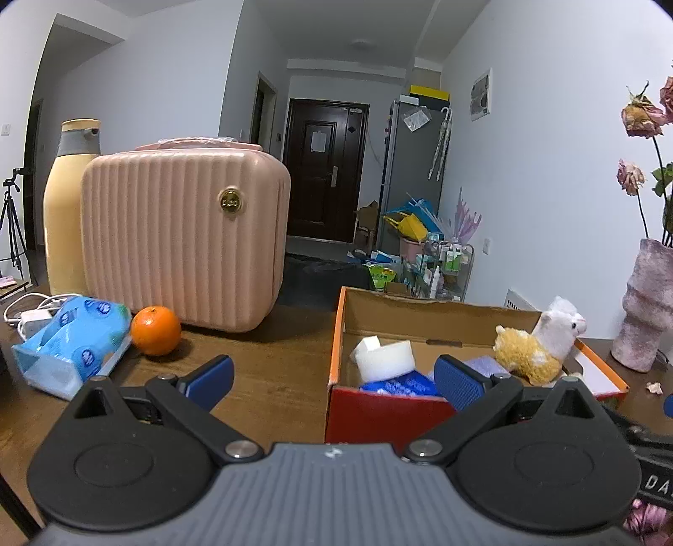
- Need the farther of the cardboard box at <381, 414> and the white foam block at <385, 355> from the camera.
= white foam block
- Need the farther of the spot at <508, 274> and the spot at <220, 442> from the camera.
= spot at <508, 274>
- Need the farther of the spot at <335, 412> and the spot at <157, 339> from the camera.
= spot at <157, 339>
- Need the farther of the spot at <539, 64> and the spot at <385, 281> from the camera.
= spot at <385, 281>
